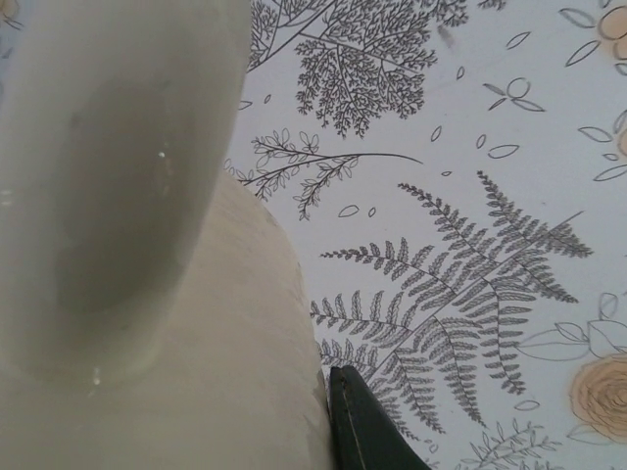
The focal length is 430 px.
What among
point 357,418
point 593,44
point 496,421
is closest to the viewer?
point 357,418

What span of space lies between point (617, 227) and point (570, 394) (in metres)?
0.07

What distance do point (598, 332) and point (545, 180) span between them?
0.06 meters

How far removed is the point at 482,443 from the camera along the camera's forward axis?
0.19m

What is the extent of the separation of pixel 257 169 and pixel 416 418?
0.13m

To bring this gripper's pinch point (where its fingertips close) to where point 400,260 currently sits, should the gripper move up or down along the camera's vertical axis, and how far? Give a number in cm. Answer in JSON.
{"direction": "up", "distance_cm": 2.4}

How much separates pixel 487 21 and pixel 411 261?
0.09 m

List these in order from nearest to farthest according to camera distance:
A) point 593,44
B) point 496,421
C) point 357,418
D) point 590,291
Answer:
1. point 357,418
2. point 593,44
3. point 590,291
4. point 496,421

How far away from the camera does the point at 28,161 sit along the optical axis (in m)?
0.09

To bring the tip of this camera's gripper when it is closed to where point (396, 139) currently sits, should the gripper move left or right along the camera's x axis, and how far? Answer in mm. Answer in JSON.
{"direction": "right", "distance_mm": 32}

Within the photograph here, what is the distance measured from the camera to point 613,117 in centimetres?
14.0

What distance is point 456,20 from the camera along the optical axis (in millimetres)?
141

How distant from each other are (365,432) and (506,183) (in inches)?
4.70

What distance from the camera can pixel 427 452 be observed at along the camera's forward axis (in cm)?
19.4

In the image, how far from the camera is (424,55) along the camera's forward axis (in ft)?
0.48

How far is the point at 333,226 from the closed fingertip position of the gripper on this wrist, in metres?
0.09

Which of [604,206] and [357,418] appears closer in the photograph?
[357,418]

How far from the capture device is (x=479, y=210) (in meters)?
0.16

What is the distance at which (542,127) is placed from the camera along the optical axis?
0.14 metres

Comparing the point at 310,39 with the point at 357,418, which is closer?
the point at 357,418

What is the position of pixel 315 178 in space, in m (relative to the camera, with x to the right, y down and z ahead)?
(0.001, -0.022, 0.169)

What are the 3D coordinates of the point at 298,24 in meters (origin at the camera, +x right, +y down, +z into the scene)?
(-0.006, -0.076, 0.153)

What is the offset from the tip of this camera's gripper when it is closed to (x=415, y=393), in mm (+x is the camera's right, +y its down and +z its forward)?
(46, 36, 93)

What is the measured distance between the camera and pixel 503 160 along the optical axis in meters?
0.15

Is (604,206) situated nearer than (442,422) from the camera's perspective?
Yes

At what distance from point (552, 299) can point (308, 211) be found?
9.9cm

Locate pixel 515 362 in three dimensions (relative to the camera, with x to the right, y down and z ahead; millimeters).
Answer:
(82, 52, 173)
